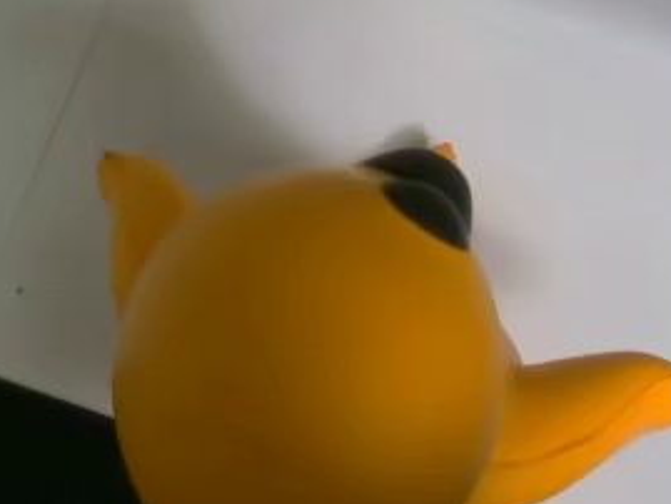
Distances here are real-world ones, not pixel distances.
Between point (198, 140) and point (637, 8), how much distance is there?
121 millimetres

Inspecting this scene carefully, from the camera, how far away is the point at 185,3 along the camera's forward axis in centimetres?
20.3

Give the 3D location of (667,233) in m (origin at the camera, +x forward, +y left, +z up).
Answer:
(0.204, -0.079, 0.005)

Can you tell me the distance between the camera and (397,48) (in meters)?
0.207

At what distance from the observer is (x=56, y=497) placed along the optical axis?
18.0cm

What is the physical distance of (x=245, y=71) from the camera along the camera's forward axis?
0.200 meters

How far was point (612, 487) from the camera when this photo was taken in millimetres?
187

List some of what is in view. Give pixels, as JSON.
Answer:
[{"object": "orange duck", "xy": [315, 387]}]

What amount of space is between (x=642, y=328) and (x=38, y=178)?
14.7 centimetres

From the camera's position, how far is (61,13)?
0.200 m

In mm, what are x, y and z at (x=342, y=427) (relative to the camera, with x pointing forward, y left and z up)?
(80, 0, -17)

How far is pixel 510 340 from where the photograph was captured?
19.2 centimetres

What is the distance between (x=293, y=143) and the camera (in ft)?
0.645

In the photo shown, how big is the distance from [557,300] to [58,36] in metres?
0.139

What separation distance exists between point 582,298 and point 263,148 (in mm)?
83
